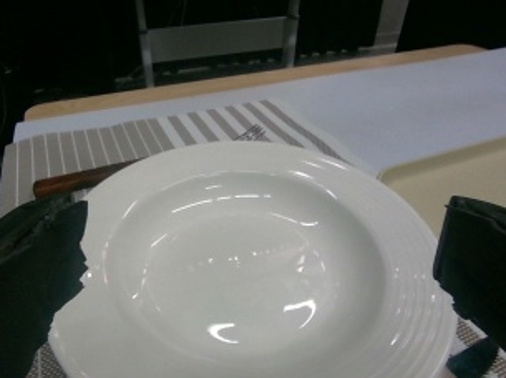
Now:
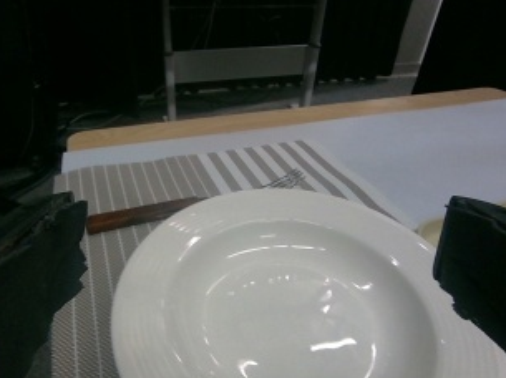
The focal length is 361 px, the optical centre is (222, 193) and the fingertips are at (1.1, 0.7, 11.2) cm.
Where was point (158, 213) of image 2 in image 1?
[110, 175]
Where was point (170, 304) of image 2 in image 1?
[111, 259]
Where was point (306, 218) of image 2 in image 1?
[259, 167]
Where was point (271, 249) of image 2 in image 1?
[222, 201]
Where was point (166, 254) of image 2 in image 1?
[108, 211]
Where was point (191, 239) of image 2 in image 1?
[136, 195]
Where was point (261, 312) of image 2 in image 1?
[207, 264]
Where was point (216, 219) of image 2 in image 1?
[164, 174]
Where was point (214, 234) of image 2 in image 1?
[162, 189]
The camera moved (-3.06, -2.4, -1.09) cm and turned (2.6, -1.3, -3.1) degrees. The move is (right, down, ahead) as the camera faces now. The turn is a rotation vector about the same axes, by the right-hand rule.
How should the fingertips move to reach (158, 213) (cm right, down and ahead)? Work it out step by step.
Same point in image 1: (110, 175)
Lens distortion: small
With the camera's turn undone = (110, 175) rotated by (-2.6, 1.3, 3.1) degrees = (120, 186)
Parallax in x = 120 - 158 = -38 px
Pixels from centre = 120 - 222 = -102 px
Depth = (focal length × move right - pixels from centre × move ahead) / parallax = (361 × (-3.06) - (-102) × (-1.09)) / (-38) = (-1104.66 - 111.18) / (-38) = -1215.84 / (-38) = 32.0 cm
Right of the camera = (x - centre x) × depth / focal length = (158 - 222) × 32.0 / 361 = -5.7 cm
Down from the camera = (y - centre y) × depth / focal length = (213 - 193) × 32.0 / 361 = 1.8 cm
Offset = (right, down, depth) - fingertips = (-5.7, 1.8, 32.0) - (1.1, 0.7, 11.2) = (-6.8, 1.1, 20.8) cm
Between the fingers? no
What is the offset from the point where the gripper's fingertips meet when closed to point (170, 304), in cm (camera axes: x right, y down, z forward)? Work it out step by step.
Same point in image 1: (111, 259)
Lens distortion: small
With the camera's turn undone = (111, 259) rotated by (-2.6, 1.3, 3.1) degrees = (115, 270)
Parallax in x = 115 - 170 = -55 px
Pixels from centre = 115 - 222 = -107 px
Depth = (focal length × move right - pixels from centre × move ahead) / parallax = (361 × (-3.06) - (-107) × (-1.09)) / (-55) = (-1104.66 - 116.63) / (-55) = -1221.29 / (-55) = 22.2 cm
Right of the camera = (x - centre x) × depth / focal length = (170 - 222) × 22.2 / 361 = -3.2 cm
Down from the camera = (y - centre y) × depth / focal length = (304 - 193) × 22.2 / 361 = 6.8 cm
Offset = (right, down, depth) - fingertips = (-3.2, 6.8, 22.2) - (1.1, 0.7, 11.2) = (-4.3, 6.1, 11.0) cm
Between the fingers? no
